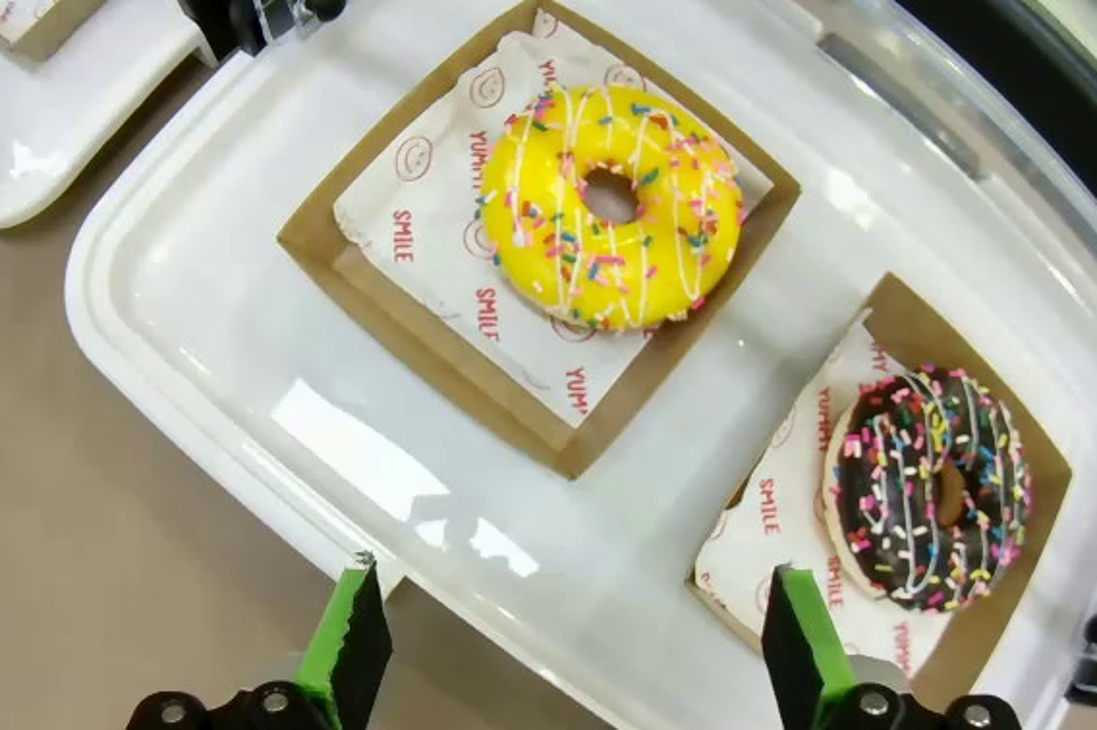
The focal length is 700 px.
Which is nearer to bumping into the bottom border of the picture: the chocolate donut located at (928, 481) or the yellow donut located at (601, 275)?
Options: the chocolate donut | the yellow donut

the chocolate donut

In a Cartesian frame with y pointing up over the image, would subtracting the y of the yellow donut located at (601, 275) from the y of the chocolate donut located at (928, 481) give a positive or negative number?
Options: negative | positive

negative

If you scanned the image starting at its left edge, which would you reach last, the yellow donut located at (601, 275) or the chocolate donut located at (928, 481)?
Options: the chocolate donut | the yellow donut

the chocolate donut

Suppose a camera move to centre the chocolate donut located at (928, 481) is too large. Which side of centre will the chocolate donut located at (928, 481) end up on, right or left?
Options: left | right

left

